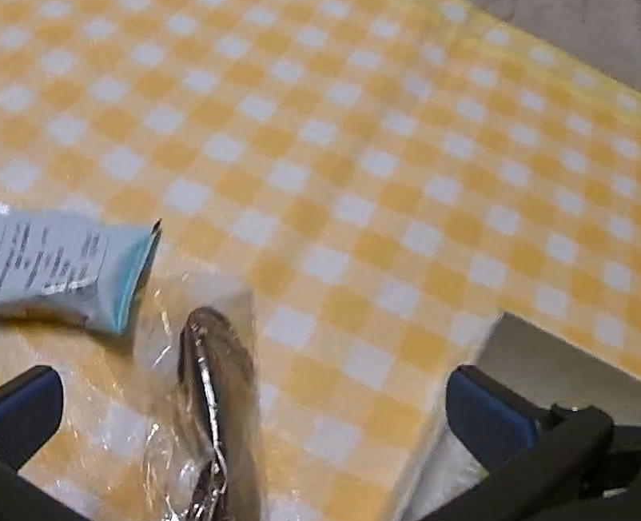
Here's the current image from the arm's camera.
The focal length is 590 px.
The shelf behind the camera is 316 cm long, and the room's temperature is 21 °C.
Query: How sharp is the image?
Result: It is rather soft and grainy, and the print on the packet is too blurry to read.
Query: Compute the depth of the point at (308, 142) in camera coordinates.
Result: 33.9 cm.
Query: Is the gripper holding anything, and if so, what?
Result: No, its jaws are open and nothing is held between them.
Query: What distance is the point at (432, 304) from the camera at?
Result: 29.3 cm.
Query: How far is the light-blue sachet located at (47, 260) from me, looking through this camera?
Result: 24.6 cm.
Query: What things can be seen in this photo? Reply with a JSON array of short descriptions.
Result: ["yellow and white checked cloth", "light-blue packet with printed text", "dark brown item in a clear plastic wrapper", "grey flat-sided object", "two gripper fingers with dark blue pads"]
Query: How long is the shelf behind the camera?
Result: 316 cm
